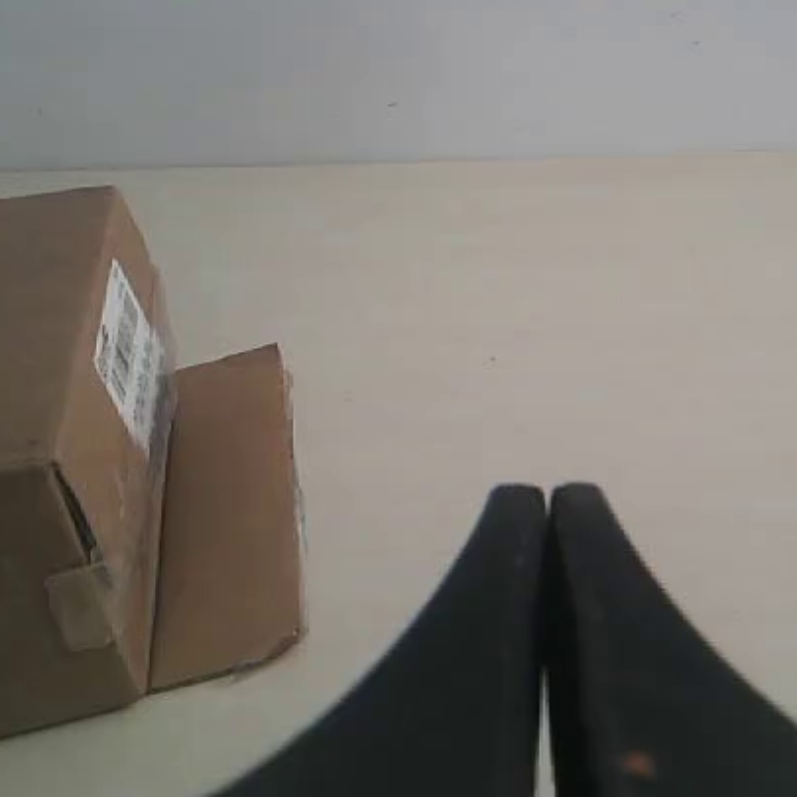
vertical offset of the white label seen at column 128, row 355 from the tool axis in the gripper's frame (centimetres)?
It's 7.7 centimeters down in the gripper's frame.
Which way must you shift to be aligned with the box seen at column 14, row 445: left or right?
For the box seen at column 14, row 445, it's left.
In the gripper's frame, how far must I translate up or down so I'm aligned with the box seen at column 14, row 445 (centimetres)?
The gripper should go 6.4 centimeters down.
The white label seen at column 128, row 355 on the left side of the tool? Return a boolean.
true
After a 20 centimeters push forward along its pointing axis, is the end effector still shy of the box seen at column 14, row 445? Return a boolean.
false
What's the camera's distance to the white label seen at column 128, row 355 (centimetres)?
Approximately 36.0 centimeters.
